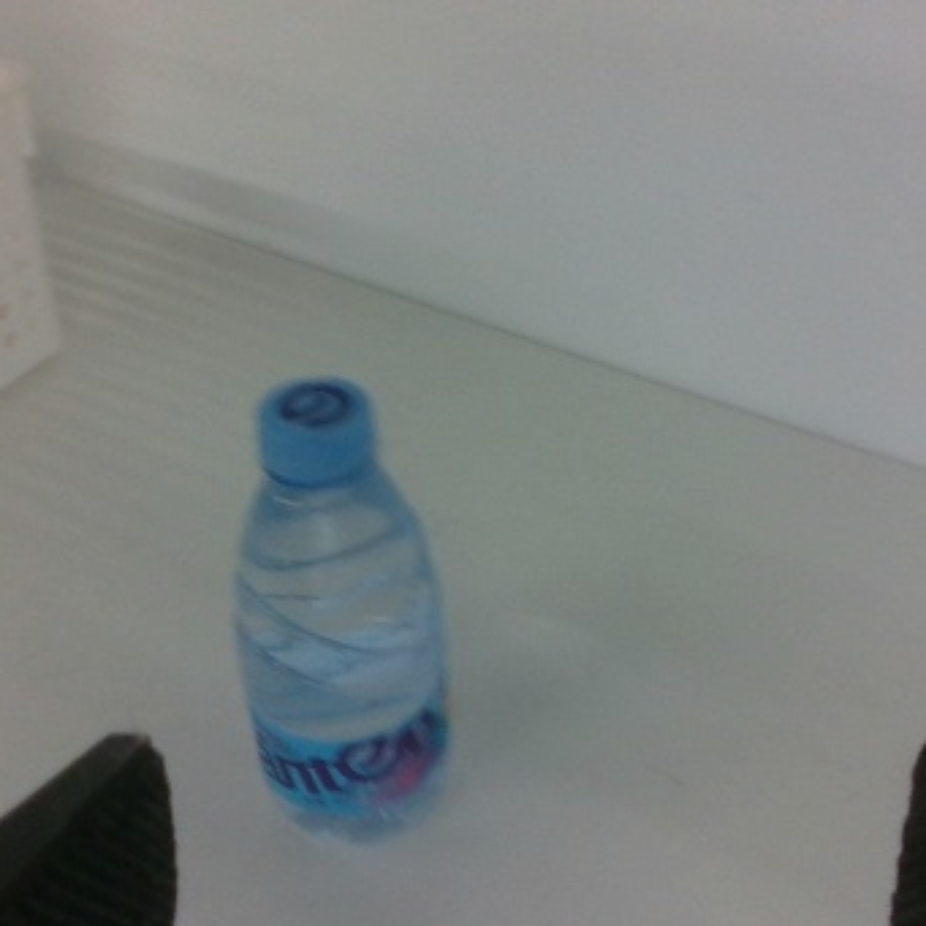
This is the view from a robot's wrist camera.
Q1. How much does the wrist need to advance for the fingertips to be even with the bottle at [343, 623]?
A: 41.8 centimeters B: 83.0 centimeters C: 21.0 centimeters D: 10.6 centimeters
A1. C

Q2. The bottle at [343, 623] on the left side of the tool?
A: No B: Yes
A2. B

